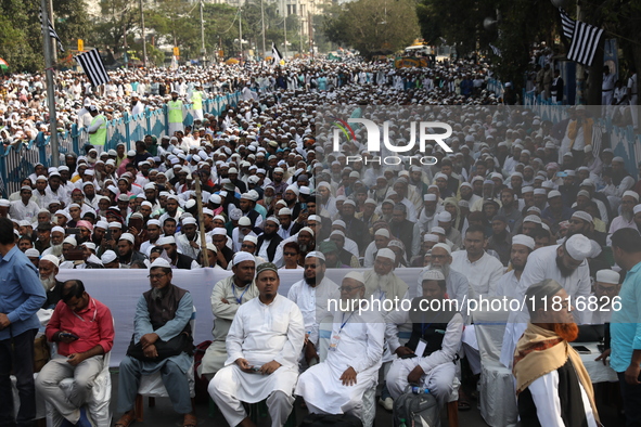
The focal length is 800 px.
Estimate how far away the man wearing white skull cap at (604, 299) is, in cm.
533.2
